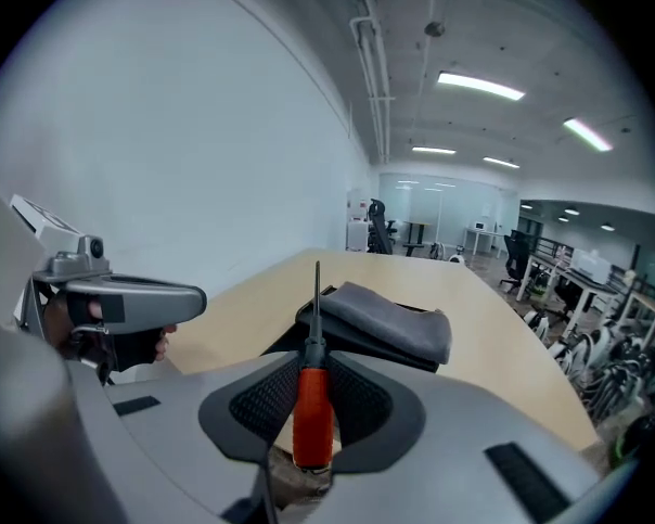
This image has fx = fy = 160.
the red-handled screwdriver at pixel (x=312, y=407) or point (x=427, y=348) in front: The red-handled screwdriver at pixel (x=312, y=407)
point (x=381, y=178) or point (x=257, y=171) farther away: Point (x=381, y=178)
more distant of point (x=182, y=263) / point (x=350, y=213): Point (x=350, y=213)
point (x=459, y=224) observed depth: 397.6 cm
3D dist point (x=427, y=348) to point (x=453, y=334): 20.8 cm
point (x=453, y=334) camera depth: 32.4 cm
